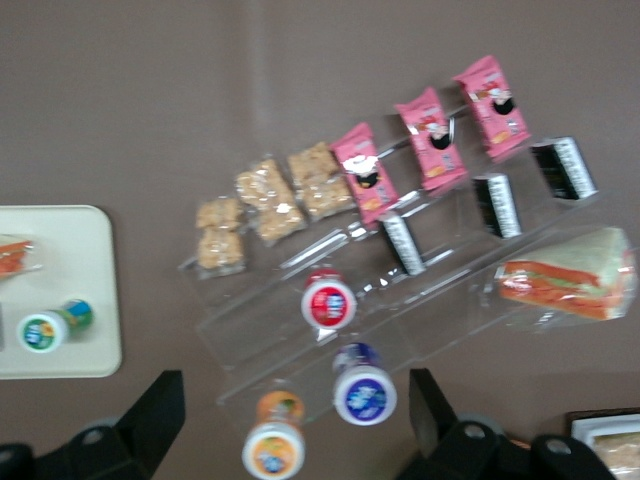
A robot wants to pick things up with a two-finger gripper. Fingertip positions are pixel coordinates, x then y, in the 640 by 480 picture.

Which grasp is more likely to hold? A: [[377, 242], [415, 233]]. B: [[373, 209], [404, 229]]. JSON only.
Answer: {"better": "A", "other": "finger_hits_object"}

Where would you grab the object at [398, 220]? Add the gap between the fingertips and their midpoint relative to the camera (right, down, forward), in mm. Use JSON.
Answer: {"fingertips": [[379, 251], [417, 233]], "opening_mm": 51, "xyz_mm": [90, 2, 470]}

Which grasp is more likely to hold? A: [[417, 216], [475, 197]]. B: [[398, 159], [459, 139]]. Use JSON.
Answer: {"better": "B", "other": "misses"}

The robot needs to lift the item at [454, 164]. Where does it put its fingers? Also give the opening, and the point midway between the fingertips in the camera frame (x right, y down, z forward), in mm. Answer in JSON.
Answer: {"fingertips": [[400, 160], [454, 130]], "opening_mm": 84, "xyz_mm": [143, -131, 533]}

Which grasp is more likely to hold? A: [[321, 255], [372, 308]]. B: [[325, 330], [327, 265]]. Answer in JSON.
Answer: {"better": "B", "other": "slips"}

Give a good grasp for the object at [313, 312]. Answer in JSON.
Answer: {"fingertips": [[294, 301], [361, 295]]}

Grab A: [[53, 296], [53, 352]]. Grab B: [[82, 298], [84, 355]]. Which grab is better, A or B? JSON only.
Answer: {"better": "A", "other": "slips"}

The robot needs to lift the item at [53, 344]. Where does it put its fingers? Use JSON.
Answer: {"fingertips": [[41, 302], [69, 348]]}

